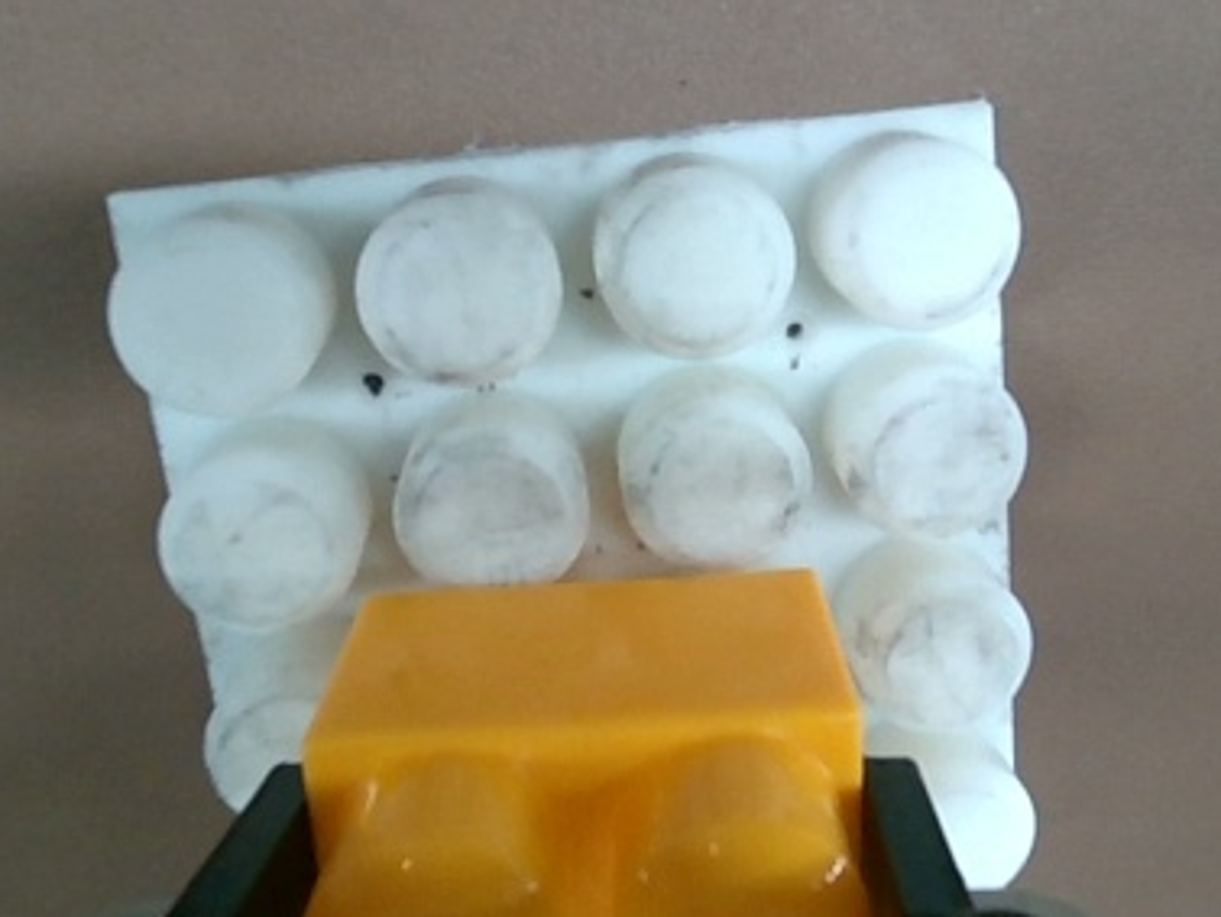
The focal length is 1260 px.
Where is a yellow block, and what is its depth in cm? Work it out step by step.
Position in the image: (561, 769)
Endpoints: (315, 832), (855, 802)
Span in pixels = sqrt((855 - 315)**2 + (832 - 802)**2) = 541 px
Physical span ~ 5.9 cm
Distance = focal length * physical span / span in pixels = 1260 * 5.9 / 541 = 13.7 cm
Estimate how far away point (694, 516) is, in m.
0.17
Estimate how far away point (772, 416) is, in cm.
16.6
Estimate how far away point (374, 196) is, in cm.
16.7
